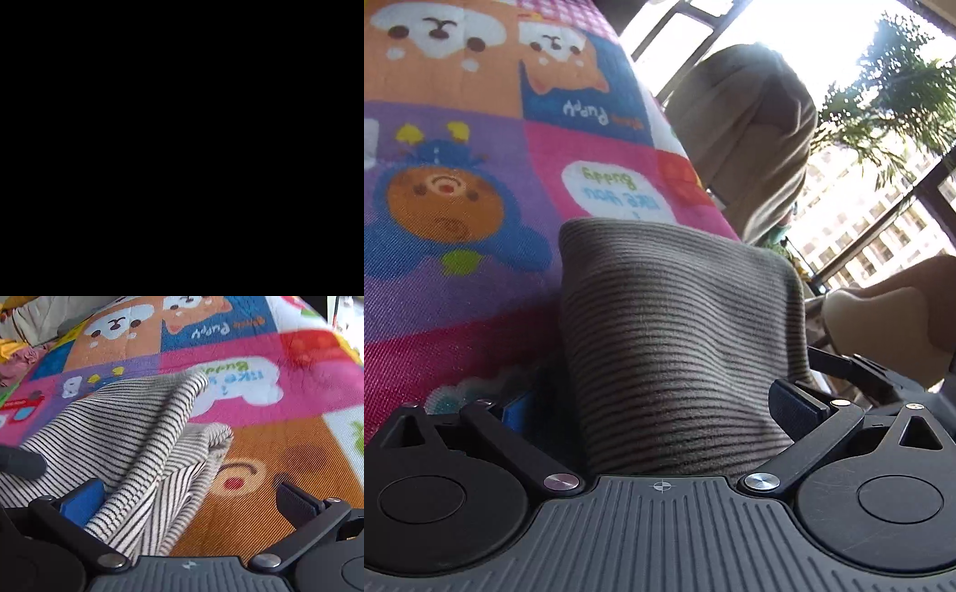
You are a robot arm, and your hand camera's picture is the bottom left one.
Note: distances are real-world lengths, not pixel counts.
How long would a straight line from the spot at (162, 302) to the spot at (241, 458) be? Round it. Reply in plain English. I get 0.39 m.
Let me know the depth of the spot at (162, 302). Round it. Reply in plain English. The depth is 0.47 m.
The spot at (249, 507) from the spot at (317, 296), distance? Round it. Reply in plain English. About 1.17 m apart.
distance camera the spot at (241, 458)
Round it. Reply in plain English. I'd estimate 0.22 m.
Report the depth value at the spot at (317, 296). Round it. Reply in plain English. Somewhere near 0.94 m.
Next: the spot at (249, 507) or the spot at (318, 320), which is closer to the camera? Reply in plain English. The spot at (249, 507) is closer.
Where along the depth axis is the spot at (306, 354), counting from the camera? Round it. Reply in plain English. Approximately 0.33 m.
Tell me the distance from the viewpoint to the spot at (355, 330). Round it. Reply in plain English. That's 1.73 m.
